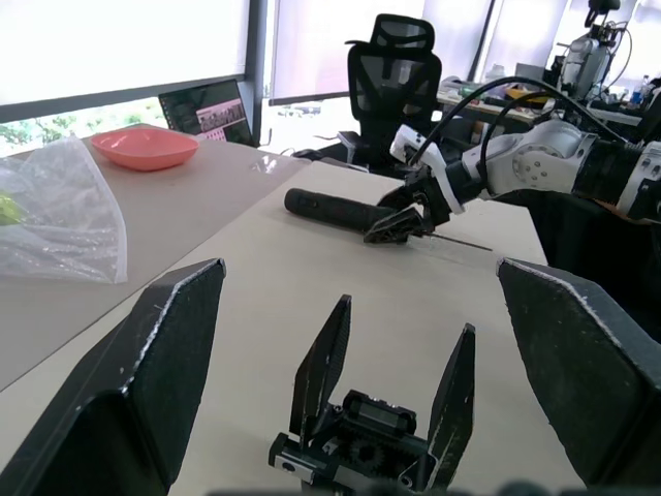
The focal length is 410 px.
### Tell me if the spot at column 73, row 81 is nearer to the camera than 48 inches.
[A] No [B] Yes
B

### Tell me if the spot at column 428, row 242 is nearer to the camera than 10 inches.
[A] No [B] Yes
A

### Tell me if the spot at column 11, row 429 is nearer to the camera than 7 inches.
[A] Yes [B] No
B

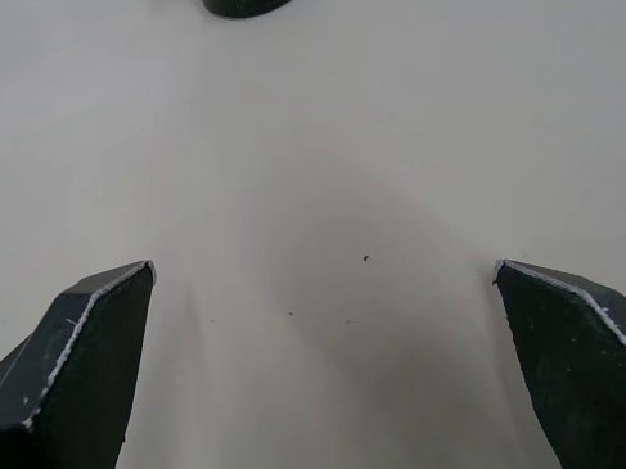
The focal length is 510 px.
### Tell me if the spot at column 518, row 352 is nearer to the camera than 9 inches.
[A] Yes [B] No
A

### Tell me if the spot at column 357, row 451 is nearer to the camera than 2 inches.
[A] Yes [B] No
B

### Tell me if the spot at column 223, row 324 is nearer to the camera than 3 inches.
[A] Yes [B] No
B

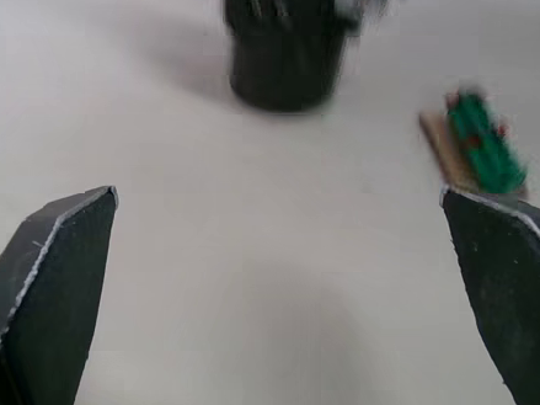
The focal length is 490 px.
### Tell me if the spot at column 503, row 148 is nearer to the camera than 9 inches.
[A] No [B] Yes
B

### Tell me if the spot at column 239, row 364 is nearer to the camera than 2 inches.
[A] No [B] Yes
A

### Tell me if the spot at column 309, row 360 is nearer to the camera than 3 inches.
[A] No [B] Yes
A

